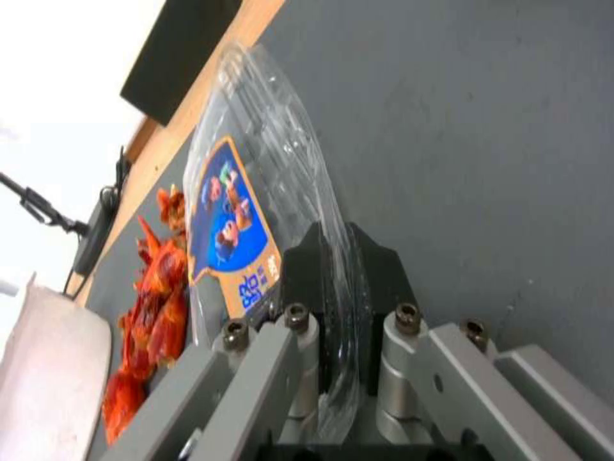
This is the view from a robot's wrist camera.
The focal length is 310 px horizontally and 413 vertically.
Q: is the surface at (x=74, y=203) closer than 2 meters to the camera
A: yes
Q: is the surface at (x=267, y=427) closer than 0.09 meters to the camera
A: yes
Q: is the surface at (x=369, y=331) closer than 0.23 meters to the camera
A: yes
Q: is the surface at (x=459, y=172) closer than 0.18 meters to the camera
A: yes
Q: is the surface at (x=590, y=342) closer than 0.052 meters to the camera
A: no
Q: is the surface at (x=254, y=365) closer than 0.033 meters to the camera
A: no
